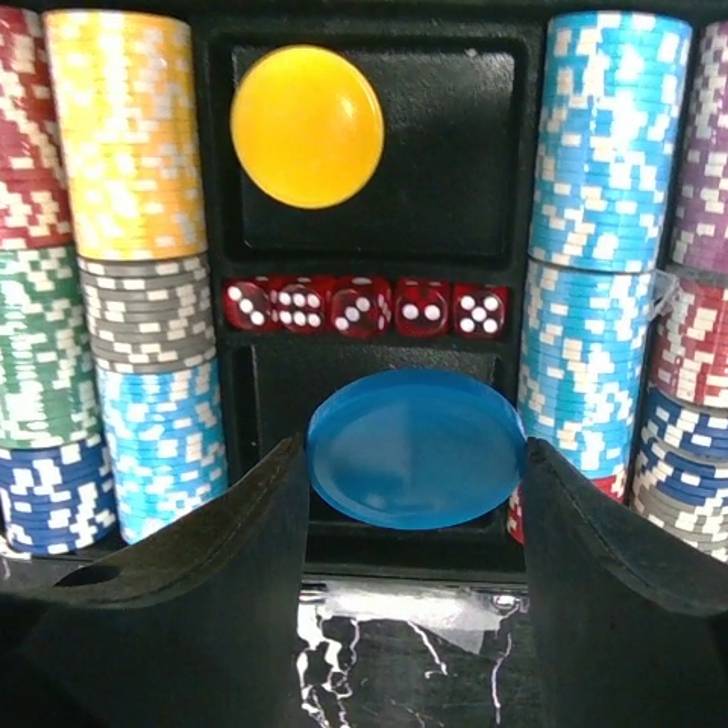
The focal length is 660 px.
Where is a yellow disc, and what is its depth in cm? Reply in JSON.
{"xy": [307, 125], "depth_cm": 21.1}
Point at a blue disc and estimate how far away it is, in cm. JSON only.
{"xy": [411, 426], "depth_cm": 13.8}
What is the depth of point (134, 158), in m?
0.186
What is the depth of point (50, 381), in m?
0.215
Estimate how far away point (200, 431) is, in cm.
22.5
